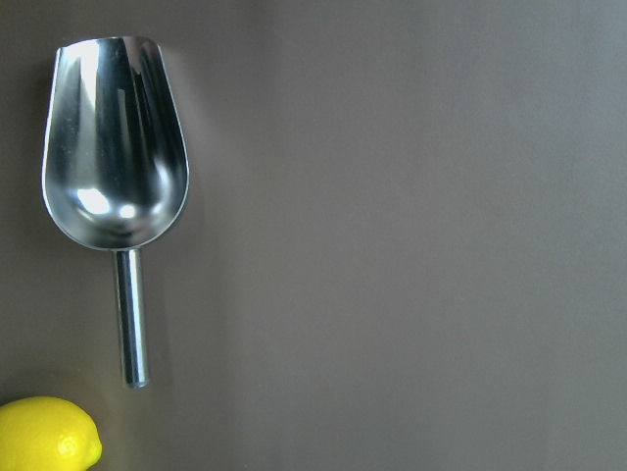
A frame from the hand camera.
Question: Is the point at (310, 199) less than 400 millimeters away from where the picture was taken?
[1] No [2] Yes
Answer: [2]

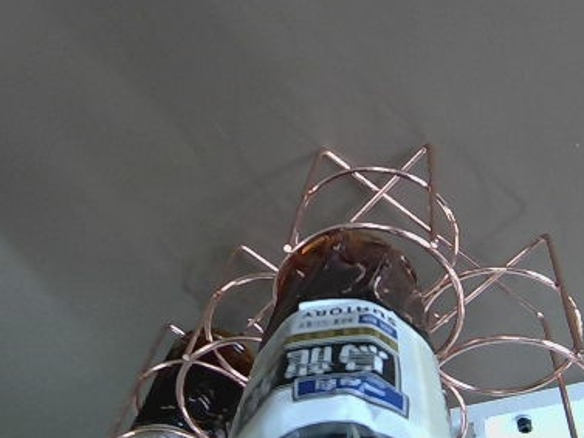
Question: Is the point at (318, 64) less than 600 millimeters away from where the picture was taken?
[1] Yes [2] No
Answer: [1]

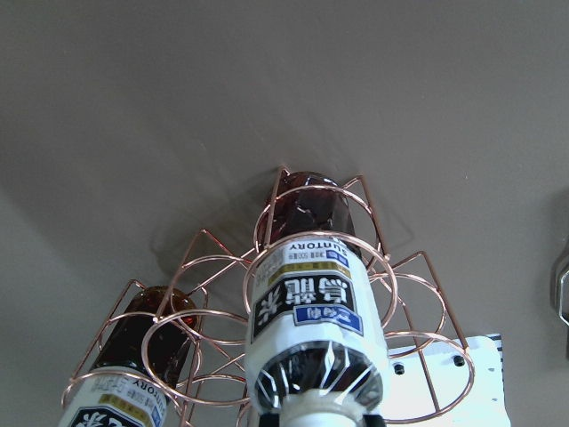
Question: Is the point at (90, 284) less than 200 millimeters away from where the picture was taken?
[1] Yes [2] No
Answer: [2]

